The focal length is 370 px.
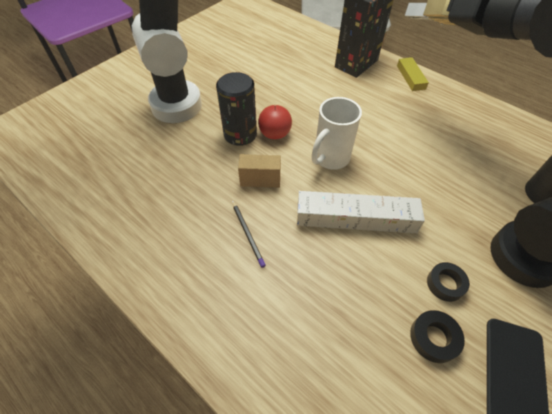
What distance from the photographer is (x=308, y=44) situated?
35.59 inches

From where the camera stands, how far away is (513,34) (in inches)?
19.45

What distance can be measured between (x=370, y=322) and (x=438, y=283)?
114 mm

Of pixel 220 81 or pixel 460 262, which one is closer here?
pixel 460 262

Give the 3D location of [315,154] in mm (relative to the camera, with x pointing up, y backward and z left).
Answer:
(88, -606, -66)

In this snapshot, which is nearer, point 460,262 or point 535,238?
point 535,238

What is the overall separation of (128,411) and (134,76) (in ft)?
3.558

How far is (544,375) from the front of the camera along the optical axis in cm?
46.3

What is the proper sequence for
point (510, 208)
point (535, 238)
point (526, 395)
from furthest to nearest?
point (510, 208) > point (535, 238) > point (526, 395)

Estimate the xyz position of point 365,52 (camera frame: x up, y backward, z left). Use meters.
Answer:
(0.332, -0.788, -0.193)

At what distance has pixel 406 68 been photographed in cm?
81.7

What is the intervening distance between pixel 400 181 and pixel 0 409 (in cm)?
149.2

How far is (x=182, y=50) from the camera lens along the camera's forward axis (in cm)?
63.2

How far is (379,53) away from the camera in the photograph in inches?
33.49

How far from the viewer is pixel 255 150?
698mm

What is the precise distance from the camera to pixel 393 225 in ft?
1.898

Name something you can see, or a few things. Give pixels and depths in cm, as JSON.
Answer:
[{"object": "can", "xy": [237, 107], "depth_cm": 62.5}, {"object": "box", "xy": [259, 170], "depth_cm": 60.9}]

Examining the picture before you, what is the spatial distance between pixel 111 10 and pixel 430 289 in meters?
2.047
